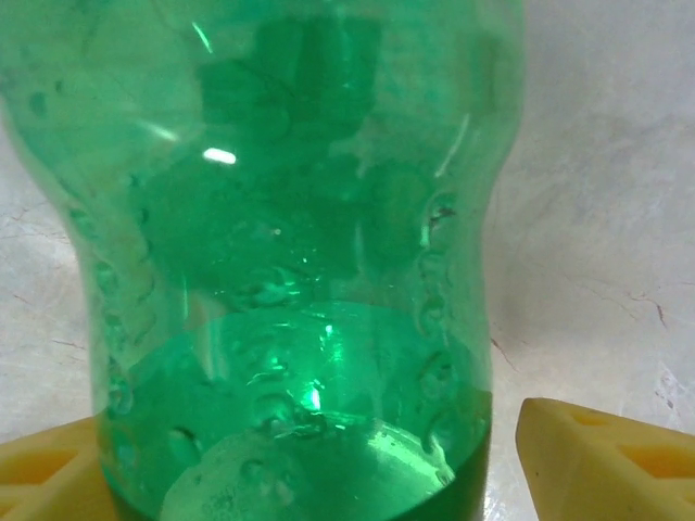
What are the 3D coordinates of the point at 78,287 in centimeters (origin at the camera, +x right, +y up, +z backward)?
(-6.2, -0.6, -10.0)

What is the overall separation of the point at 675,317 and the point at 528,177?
0.176 feet

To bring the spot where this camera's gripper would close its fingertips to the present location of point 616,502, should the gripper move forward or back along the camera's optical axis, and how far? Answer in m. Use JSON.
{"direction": "back", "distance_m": 0.031}

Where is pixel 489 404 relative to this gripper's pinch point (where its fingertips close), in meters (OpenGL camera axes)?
(0.038, -0.002, -0.017)

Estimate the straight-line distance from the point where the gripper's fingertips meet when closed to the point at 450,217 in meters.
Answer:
0.051

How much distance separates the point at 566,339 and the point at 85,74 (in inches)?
4.78

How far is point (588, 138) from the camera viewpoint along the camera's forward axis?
9.1cm

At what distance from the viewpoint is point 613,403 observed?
11.2 cm

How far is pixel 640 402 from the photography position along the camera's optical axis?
4.39 inches

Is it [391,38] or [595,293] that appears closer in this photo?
[391,38]

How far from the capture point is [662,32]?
3.36 inches

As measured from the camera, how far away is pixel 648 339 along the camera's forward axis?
0.348 feet

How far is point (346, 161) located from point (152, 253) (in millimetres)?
43

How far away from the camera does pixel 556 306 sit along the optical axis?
4.06 inches

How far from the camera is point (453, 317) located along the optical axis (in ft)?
0.334

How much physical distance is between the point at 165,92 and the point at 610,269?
105 mm

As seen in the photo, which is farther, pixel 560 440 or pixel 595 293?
pixel 595 293

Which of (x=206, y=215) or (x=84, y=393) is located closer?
(x=206, y=215)

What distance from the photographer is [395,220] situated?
87 mm

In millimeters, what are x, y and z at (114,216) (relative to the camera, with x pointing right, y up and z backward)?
(-47, 9, -87)

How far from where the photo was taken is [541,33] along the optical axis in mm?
85

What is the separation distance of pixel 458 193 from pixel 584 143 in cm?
2.9

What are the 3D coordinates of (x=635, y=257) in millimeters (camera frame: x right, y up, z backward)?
(70, 1, -100)

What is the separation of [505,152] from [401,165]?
0.025 m

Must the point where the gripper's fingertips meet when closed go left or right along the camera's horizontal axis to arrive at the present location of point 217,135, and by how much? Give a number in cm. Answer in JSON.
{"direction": "left", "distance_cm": 2.4}
